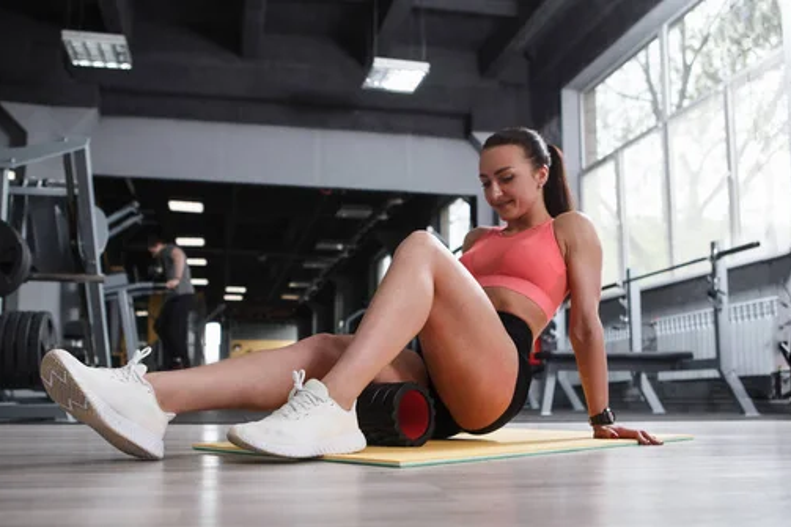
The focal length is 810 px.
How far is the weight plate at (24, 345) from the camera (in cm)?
366.6
